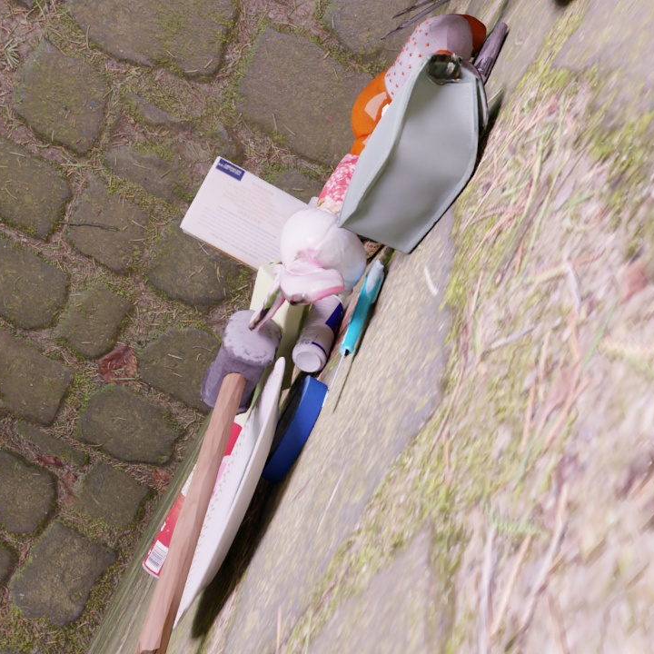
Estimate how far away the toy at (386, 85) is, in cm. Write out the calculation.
Opposite edges: (352, 130), (480, 21)
Actual span across the view ~ 17.9 cm
Span in the image = sqrt((480 - 352)**2 + (130 - 21)**2) = 168 px
Focal length ~ 830 px
Depth = focal length * actual span / span in the image = 830 * 17.9 / 168 = 88.4 cm
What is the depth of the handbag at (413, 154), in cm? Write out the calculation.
Opposite edges: (470, 66), (365, 237)
Actual span across the view ~ 15.0 cm
Span in the image = sqrt((470 - 365)**2 + (237 - 66)**2) = 201 px
Depth = focal length * actual span / span in the image = 830 * 15.0 / 201 = 61.9 cm
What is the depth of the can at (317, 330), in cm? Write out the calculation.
Opposite edges: (333, 295), (303, 372)
Actual span across the view ~ 8.0 cm
Span in the image = sqrt((333 - 303)**2 + (372 - 295)**2) = 83 px
Depth = focal length * actual span / span in the image = 830 * 8.0 / 83 = 80.0 cm
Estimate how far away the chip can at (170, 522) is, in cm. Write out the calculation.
Opposite edges: (243, 419), (146, 572)
Actual span across the view ~ 22.2 cm
Span in the image = sqrt((243 - 146)**2 + (572 - 419)**2) = 181 px
Depth = focal length * actual span / span in the image = 830 * 22.2 / 181 = 101.8 cm
